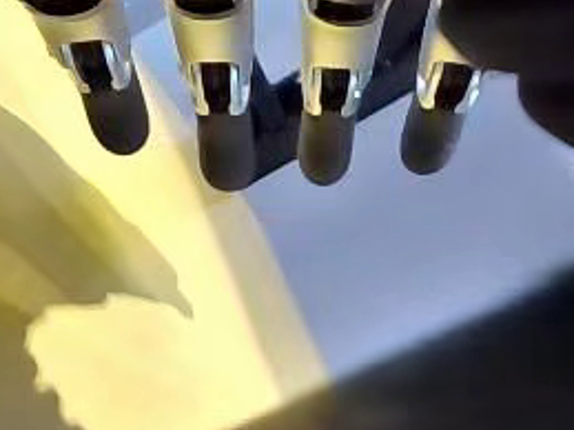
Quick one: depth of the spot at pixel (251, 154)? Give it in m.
Approximately 0.145 m.
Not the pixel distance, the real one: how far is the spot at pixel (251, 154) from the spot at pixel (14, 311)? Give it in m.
Approximately 0.055 m.
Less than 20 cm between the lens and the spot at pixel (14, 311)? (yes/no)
Yes.
